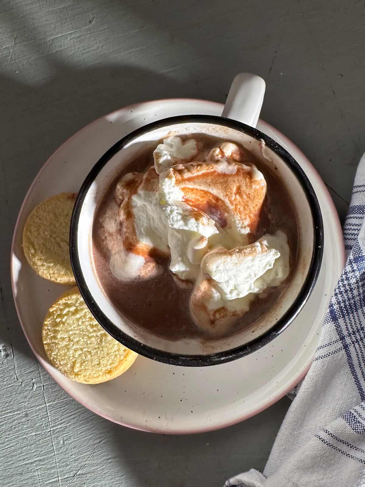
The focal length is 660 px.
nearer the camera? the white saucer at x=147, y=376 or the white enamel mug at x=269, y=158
The white enamel mug

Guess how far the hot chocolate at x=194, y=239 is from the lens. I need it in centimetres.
~23.5 cm

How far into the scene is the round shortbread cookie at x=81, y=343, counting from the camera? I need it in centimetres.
~29.4 cm

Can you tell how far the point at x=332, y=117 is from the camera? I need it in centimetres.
~32.0 cm

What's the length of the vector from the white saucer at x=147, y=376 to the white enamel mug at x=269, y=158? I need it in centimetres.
~11.2 cm

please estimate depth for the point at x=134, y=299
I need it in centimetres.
~25.9 cm

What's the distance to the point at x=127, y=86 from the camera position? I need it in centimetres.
~31.9 cm

